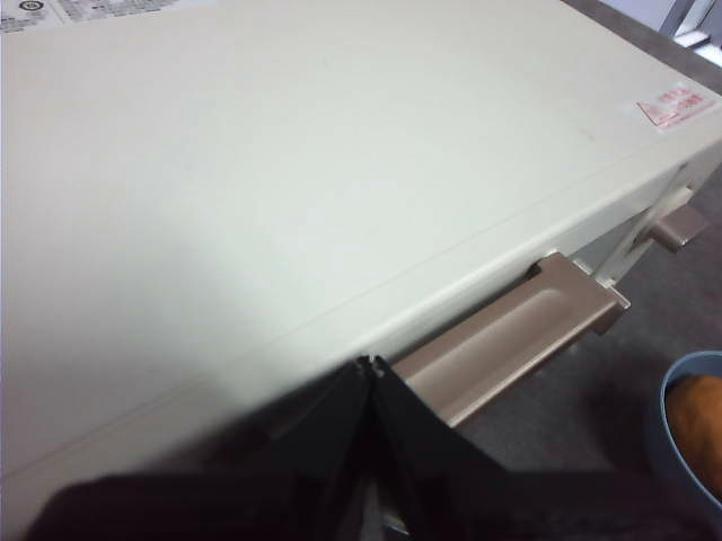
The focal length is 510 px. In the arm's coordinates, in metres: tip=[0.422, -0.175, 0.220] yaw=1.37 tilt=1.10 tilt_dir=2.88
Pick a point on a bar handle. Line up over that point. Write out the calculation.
Bar handle: pixel (507, 344)
Where the gripper would land: (371, 399)
Offset right in the picture ≈ 0.043 m
Offset up in the picture ≈ 0.028 m
Picture right, in the arm's axes = (cos(yaw), sin(yaw)) = (cos(1.37), sin(1.37)) = (0.199, 0.980)
Picture up, in the arm's axes = (-sin(yaw), cos(yaw)) = (-0.980, 0.199)
Move = offset right × picture right + offset up × picture up = 0.043 × (0.199, 0.980) + 0.028 × (-0.980, 0.199) = (-0.019, 0.048) m
Goal = tip + move = (0.422, -0.175) + (-0.019, 0.048) = (0.403, -0.127) m
Length of the move = √((-0.019)² + 0.048²) = 0.052 m
Lined up already (within 0.02 m)? 0.052 ≥ 0.02, so no
